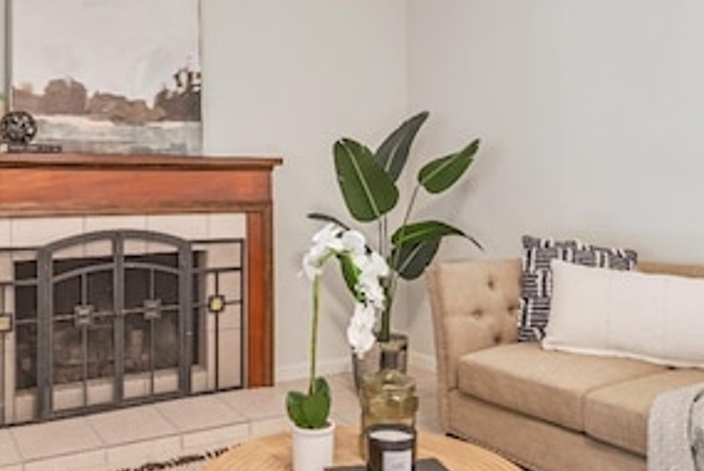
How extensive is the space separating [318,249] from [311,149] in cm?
253

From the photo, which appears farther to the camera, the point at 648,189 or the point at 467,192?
the point at 467,192

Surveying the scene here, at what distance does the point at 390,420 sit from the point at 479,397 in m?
1.13

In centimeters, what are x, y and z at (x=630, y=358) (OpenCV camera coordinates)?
(104, 45, 284)

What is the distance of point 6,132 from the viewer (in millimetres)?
3207

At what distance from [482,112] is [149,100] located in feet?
6.11

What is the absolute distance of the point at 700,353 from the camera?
2719mm

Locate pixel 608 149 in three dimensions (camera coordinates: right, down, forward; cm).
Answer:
(120, -42, 348)

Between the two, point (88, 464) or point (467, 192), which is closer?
point (88, 464)

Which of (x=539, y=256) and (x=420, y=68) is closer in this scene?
(x=539, y=256)

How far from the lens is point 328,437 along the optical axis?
1901mm

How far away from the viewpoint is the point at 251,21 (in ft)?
13.3

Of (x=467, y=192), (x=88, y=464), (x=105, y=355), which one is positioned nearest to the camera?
(x=88, y=464)

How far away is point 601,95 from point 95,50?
251cm

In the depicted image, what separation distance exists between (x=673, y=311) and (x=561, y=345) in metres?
0.43

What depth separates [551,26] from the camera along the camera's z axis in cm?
369

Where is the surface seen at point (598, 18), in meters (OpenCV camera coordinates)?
(1.17, -1.05, 3.46)

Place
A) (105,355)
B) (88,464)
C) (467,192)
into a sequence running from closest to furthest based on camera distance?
(88,464)
(105,355)
(467,192)

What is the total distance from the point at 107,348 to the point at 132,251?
48cm

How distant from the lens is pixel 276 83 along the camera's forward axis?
4.16 meters

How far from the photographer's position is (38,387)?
3261 mm

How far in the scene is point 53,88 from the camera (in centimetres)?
343

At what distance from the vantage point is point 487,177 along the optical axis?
13.5 feet
